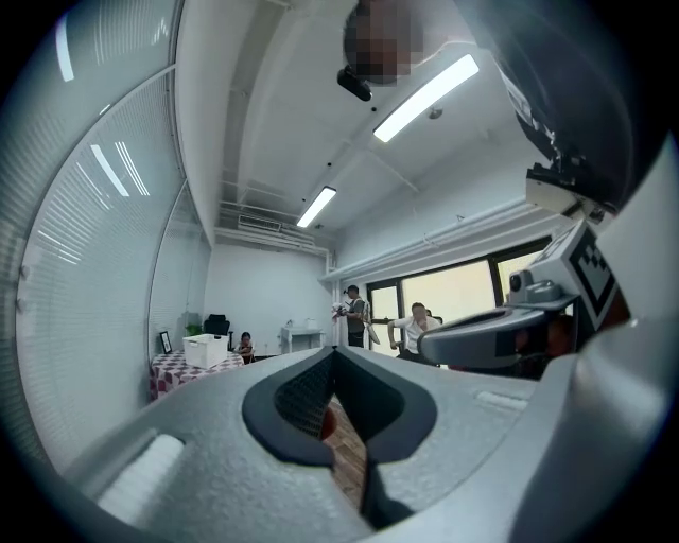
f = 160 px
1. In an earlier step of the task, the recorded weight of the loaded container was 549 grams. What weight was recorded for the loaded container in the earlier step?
549 grams
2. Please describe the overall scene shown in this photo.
The photo is a wide, fisheye view of a white-walled room, with the jaws of a gripper in the foreground. Several people are present, and a table with a checkered cloth holds a white container on the left. Windows line the right side, and a glass partition with blinds stands on the left.
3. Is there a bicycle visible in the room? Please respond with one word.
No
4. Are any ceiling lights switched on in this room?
Yes, the ceiling lights are switched on.
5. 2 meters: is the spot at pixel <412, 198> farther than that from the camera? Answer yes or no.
yes
